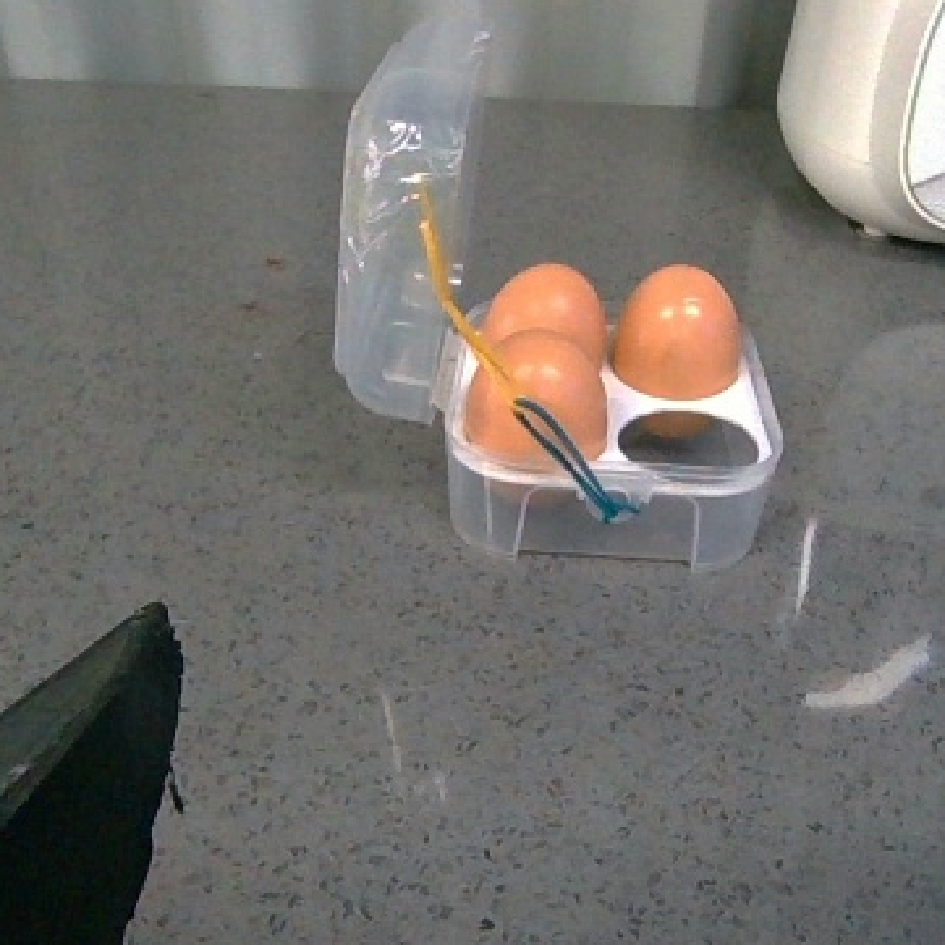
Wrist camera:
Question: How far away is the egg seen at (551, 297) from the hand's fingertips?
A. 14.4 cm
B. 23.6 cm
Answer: B

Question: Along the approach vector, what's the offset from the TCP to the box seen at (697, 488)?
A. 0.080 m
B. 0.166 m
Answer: B

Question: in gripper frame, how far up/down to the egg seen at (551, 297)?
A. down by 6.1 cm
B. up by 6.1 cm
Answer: A

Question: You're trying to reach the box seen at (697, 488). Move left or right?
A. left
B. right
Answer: B

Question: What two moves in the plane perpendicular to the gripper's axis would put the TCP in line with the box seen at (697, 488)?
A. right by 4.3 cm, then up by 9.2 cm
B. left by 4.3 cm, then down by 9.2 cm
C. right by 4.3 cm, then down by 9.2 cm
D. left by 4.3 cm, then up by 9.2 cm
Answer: C

